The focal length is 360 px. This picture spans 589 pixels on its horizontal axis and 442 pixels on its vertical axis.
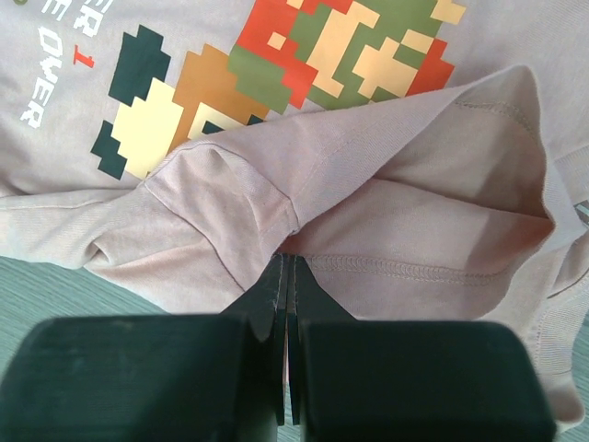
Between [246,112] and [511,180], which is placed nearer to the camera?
[511,180]

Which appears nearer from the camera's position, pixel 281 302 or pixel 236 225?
pixel 281 302

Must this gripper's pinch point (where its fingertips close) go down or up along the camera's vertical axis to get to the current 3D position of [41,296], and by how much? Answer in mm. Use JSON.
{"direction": "down", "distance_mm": 33}

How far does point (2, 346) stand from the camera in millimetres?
258

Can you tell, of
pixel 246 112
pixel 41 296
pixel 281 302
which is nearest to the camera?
pixel 281 302

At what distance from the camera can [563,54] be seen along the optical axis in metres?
0.147

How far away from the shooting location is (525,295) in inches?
6.47

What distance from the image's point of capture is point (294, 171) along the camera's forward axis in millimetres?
166

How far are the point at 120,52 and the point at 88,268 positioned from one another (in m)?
0.122

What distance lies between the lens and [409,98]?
0.511 ft

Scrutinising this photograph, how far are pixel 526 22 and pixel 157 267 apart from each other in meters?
0.211

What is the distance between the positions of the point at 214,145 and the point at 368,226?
8.1cm

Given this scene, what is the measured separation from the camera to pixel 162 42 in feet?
0.595

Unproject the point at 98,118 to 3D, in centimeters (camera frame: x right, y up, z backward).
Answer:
(-11.0, 5.7, -20.0)

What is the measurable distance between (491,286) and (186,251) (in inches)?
6.07

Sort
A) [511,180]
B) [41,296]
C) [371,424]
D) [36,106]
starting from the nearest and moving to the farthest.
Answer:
[371,424] → [511,180] → [36,106] → [41,296]

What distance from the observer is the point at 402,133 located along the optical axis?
5.90 inches

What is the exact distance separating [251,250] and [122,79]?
11.4 cm

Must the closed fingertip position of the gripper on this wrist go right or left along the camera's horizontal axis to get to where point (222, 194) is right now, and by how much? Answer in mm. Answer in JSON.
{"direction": "left", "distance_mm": 36}

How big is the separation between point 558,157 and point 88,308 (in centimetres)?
27.7

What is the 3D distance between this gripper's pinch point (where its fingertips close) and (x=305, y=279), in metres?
0.037

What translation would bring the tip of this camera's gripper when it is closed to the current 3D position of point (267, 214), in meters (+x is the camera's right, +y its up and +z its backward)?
(-0.010, 0.021, -0.018)

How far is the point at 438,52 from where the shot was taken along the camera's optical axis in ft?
0.518

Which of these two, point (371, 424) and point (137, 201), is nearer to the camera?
point (371, 424)

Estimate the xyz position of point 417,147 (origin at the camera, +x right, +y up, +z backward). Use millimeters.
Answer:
(55, 33, -163)

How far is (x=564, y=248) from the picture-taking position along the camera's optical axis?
0.523ft

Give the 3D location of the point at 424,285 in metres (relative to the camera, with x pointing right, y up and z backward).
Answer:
(0.059, -0.030, -0.165)
